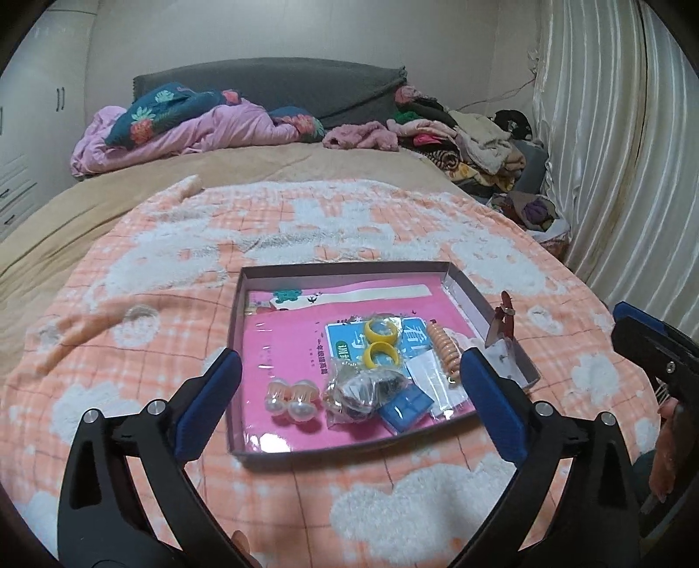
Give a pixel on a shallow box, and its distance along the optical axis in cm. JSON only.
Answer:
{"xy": [345, 273], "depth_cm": 35.9}

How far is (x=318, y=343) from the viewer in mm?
280

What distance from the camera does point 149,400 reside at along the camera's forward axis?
0.620 feet

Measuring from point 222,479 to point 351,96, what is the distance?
2114 mm

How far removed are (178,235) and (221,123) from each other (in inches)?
39.81

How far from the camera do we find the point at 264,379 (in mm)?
237

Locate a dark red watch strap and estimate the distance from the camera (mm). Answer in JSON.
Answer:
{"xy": [502, 321], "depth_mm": 281}

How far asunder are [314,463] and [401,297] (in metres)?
0.245

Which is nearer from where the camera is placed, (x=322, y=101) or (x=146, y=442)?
(x=146, y=442)

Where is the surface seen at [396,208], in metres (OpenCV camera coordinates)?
(0.120, -0.177, 0.653)

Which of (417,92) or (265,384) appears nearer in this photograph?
(265,384)

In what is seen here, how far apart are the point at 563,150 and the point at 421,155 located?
104.4cm

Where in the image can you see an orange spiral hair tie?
[444, 348]

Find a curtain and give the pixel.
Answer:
[611, 174]

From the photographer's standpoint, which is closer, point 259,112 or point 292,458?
point 292,458

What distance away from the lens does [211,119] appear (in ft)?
3.497

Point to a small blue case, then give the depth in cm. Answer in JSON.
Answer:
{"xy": [403, 409], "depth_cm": 20.5}

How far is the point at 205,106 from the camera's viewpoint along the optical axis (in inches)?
42.55

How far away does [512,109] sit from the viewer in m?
1.558

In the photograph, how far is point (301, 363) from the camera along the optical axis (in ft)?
0.848

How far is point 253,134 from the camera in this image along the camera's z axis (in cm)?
117.6

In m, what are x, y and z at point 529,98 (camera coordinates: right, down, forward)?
(1.372, -1.363, 1.347)
